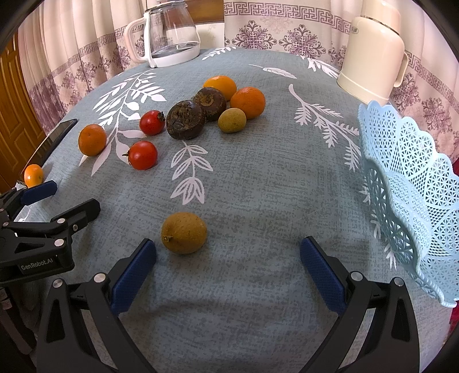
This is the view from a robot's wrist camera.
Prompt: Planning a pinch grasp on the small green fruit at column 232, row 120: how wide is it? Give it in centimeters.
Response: 2.9 centimeters wide.

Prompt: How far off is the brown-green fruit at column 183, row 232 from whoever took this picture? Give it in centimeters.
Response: Depth: 9.6 centimeters.

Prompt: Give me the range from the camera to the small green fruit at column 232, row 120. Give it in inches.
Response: 6.3 inches, roughly.

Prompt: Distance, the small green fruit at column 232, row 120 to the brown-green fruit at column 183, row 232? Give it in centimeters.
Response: I get 11.5 centimeters.

